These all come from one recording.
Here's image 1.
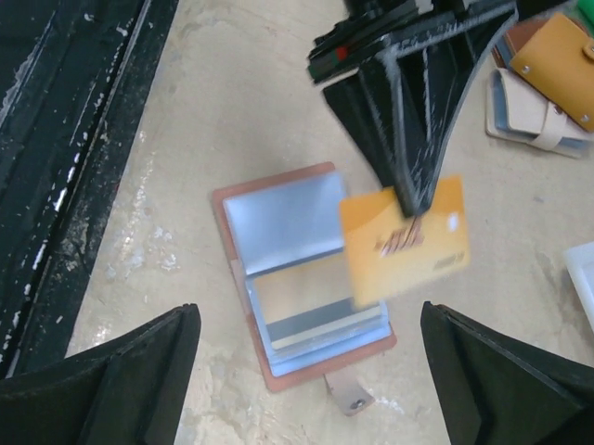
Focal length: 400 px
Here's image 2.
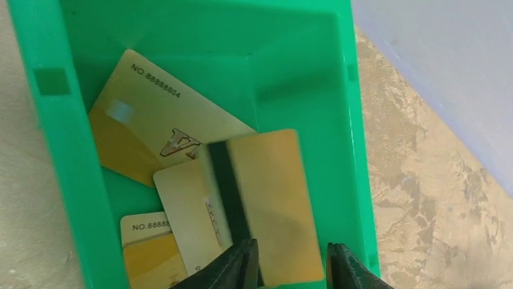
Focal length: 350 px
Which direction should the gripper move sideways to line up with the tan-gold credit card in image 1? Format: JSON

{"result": "right"}

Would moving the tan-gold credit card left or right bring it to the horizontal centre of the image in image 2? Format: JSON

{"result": "right"}

